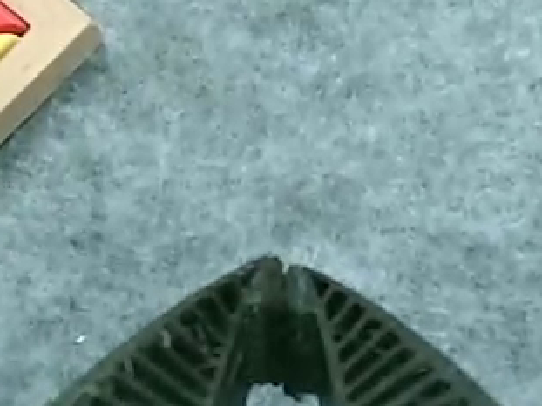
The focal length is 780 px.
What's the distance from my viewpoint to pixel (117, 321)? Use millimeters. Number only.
157

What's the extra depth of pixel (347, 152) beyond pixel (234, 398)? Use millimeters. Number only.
56

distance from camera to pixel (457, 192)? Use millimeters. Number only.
153

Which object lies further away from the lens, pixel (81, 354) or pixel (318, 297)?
pixel (81, 354)

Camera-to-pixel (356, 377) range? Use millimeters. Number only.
99

